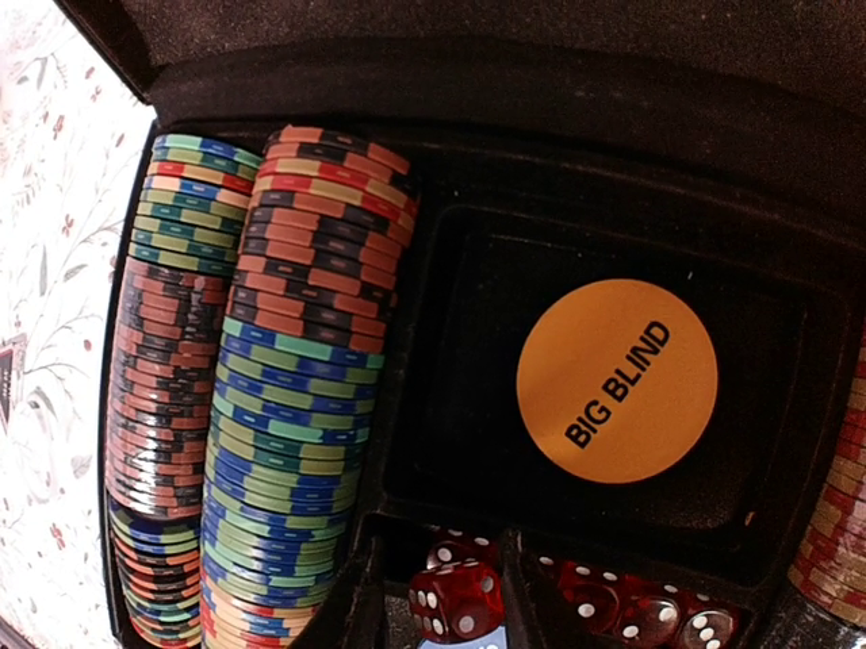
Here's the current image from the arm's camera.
After going 3.9 cm forward, am I still short of the case near [674, 145]?
a. No
b. Yes
a. No

Up or down from the gripper's aim in the wrist cam: how far to the case near [674, 145]?
a. 8.5 cm down
b. 8.5 cm up
b. 8.5 cm up

Specify the displacement of the fingertips to the red die near [455, 598], resolved along the gripper's left-right, up-down and forward-back axes.
0.3 cm to the right; 0.4 cm down; 0.9 cm back

You're trying to reach the case near [674, 145]. Move left or right?
a. left
b. right
b. right

